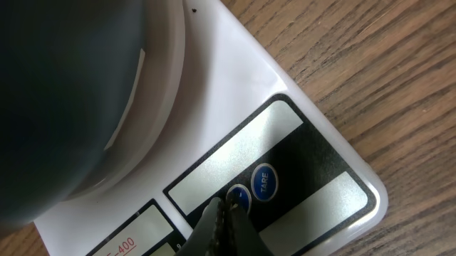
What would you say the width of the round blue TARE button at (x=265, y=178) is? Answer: Approx. 0.011 metres
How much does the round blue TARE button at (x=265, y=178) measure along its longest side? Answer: Approx. 0.015 metres
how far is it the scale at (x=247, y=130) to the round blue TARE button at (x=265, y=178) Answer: Approx. 0.021 metres
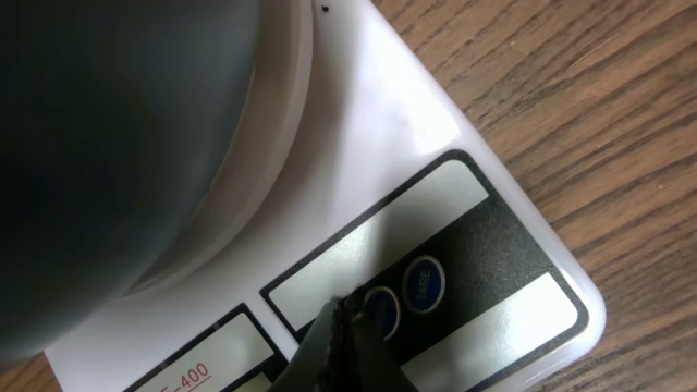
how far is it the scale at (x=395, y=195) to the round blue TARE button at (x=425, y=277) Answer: Approx. 0.023 metres
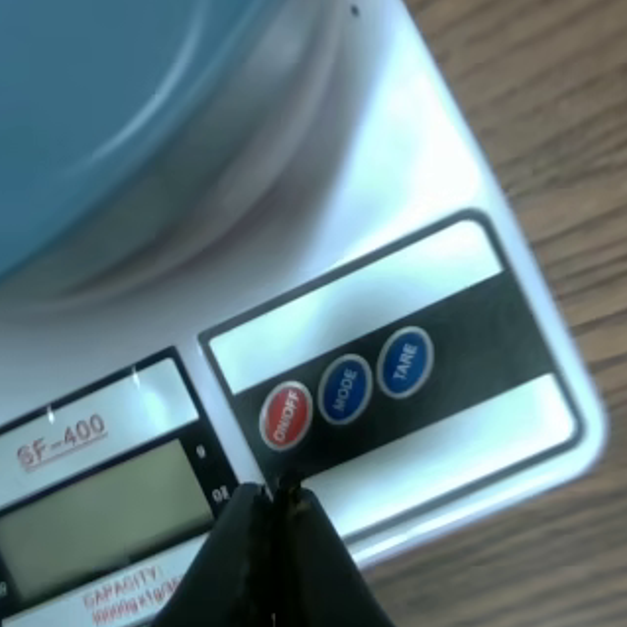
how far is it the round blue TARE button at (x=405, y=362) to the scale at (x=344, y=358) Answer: Approx. 0.013 metres
